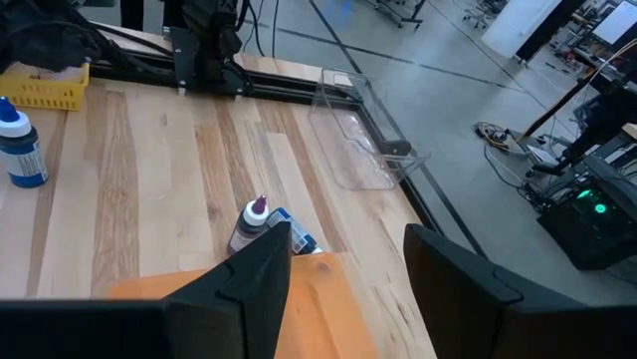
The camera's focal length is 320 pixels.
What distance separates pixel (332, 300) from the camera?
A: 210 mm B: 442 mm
B
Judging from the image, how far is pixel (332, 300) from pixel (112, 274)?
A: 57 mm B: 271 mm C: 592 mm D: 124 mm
B
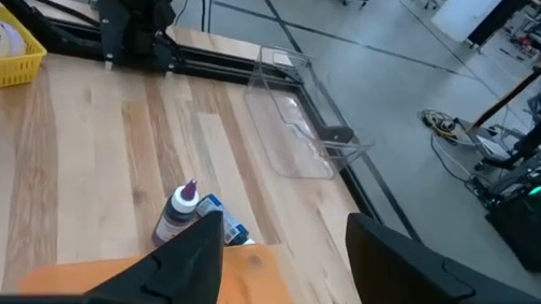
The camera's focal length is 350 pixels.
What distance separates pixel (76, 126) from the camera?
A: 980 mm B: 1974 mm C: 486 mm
C
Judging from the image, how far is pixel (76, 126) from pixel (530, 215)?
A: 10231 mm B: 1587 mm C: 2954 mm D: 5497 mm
C
